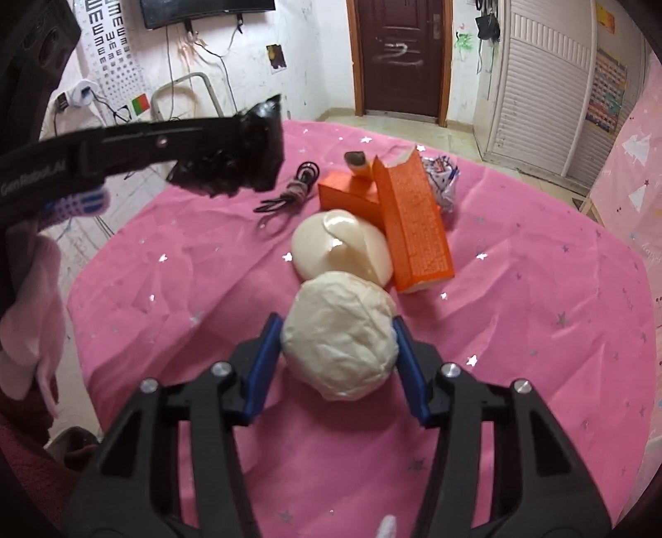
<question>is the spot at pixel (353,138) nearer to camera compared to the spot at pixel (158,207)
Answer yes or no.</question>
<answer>No.</answer>
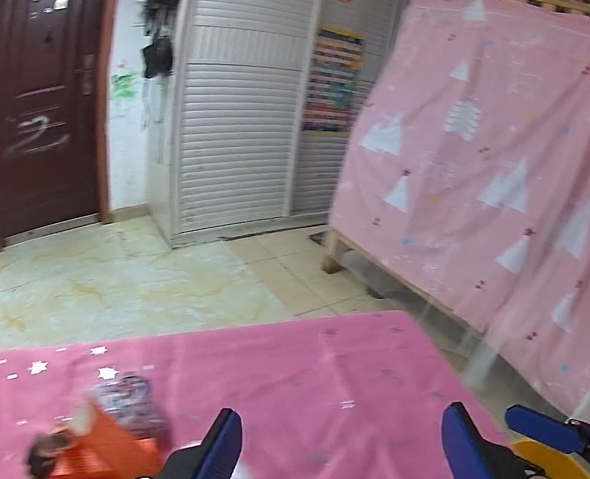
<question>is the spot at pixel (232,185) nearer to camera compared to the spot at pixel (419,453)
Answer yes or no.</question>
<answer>No.</answer>
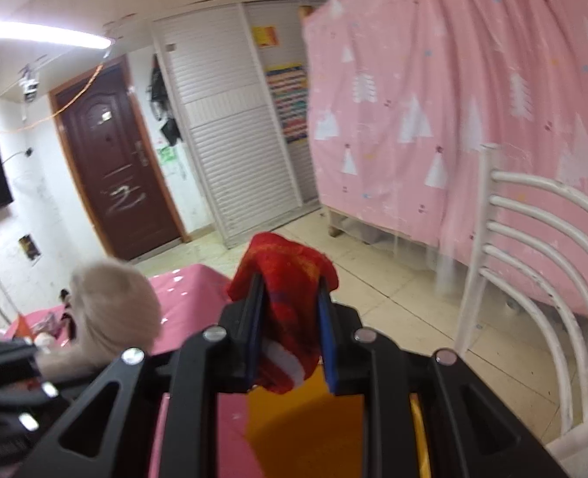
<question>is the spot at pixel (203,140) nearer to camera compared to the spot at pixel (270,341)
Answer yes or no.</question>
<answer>No.</answer>
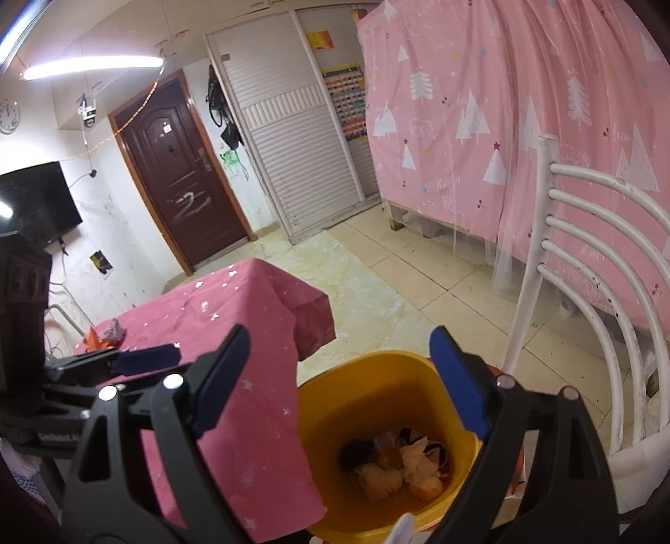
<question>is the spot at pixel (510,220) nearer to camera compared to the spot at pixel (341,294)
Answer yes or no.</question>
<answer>Yes.</answer>
